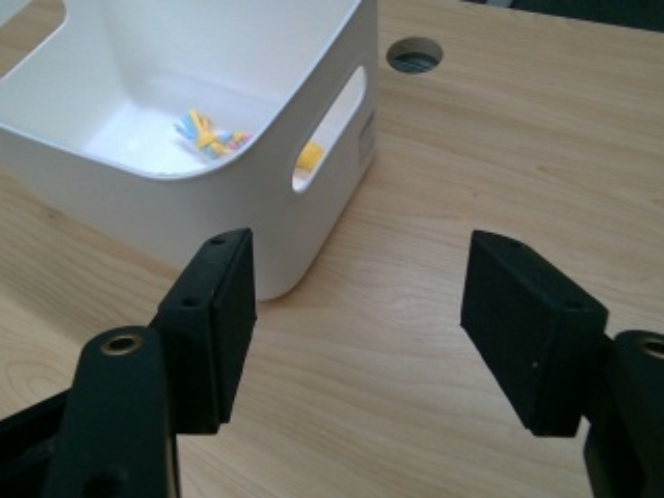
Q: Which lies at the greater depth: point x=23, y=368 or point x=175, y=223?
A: point x=23, y=368
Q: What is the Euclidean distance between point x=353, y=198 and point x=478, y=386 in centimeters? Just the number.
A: 15.4
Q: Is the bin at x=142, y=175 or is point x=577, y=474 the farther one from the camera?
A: point x=577, y=474
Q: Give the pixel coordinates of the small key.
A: No small key in view.
